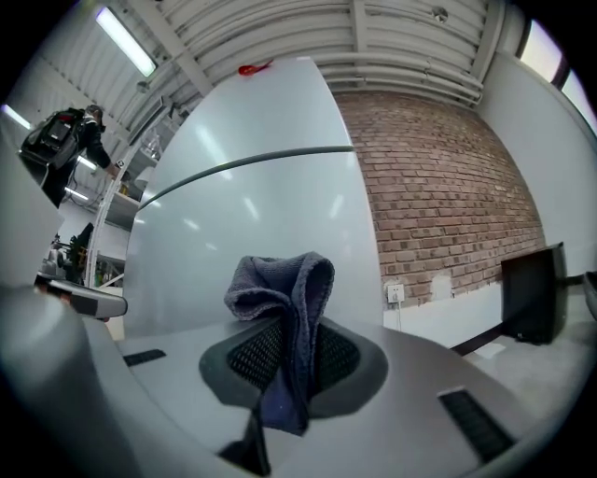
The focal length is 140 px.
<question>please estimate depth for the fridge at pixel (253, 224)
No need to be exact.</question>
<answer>150 millimeters</answer>
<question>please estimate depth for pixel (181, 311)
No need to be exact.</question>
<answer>143 millimeters</answer>
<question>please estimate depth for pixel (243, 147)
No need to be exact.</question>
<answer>188 millimeters</answer>
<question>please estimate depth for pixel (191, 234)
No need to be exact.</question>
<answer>162 millimeters</answer>
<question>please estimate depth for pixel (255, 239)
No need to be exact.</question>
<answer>145 millimeters</answer>
